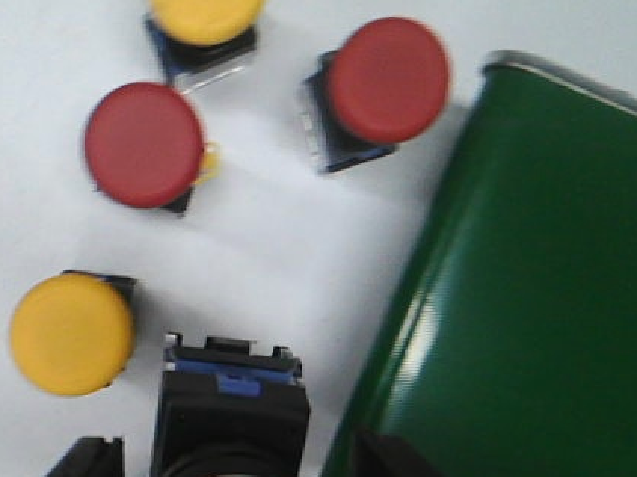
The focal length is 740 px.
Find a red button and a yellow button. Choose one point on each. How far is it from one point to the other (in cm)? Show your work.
Red button: pixel (144, 132), depth ≈ 22.9 cm
Yellow button: pixel (73, 335), depth ≈ 23.0 cm
Offset in the image plane ≈ 6.7 cm
Depth offset = 23.0 - 22.9 = 0.1 cm
Total distance = √(offset in the image plane² + depth offset²) = √(6.7² + 0.1²) = 6.7 cm
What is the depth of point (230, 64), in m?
0.282
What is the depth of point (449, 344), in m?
0.244
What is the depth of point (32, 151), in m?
0.299
